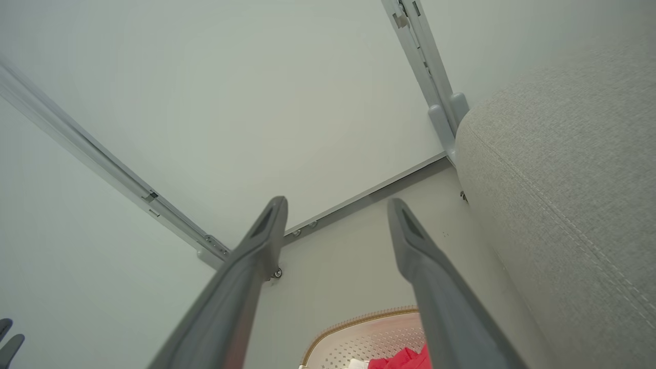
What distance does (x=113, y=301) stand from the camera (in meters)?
0.633

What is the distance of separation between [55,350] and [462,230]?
96.7 cm

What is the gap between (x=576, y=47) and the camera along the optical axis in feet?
1.115

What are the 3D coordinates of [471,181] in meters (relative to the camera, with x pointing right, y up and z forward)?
(0.231, 0.003, 0.398)

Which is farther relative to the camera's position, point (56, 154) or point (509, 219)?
point (56, 154)

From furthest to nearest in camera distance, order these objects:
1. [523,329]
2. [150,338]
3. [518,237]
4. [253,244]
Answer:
[150,338] > [523,329] > [518,237] > [253,244]

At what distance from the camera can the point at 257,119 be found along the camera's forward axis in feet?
2.506

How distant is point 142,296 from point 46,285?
0.215 metres

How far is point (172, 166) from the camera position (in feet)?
2.817

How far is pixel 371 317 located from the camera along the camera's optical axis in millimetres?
447

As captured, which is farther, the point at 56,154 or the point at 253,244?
the point at 56,154

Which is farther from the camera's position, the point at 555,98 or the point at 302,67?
the point at 302,67

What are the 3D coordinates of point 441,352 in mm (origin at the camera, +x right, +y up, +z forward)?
(28, -42, 61)

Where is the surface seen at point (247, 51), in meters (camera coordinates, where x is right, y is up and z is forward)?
(-0.211, 0.354, 0.666)

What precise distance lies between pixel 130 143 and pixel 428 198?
988 millimetres

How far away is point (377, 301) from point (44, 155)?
96.9 centimetres

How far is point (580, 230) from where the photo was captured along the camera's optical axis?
20.6 cm

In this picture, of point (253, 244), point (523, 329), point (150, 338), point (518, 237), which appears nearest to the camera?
point (253, 244)

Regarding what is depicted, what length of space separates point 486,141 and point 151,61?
0.830 metres

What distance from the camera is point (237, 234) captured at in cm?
102.4

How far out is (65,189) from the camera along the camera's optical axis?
650 millimetres

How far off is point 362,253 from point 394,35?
62.3 centimetres

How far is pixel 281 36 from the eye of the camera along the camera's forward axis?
645 mm
